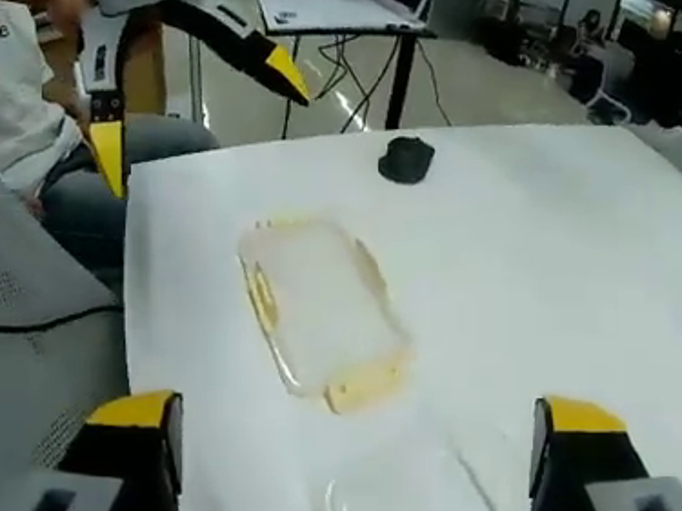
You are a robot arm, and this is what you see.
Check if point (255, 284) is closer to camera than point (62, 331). no
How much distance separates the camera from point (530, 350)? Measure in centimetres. 31.1cm
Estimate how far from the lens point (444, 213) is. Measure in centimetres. 43.4cm
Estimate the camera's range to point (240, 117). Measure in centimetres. 190.6cm
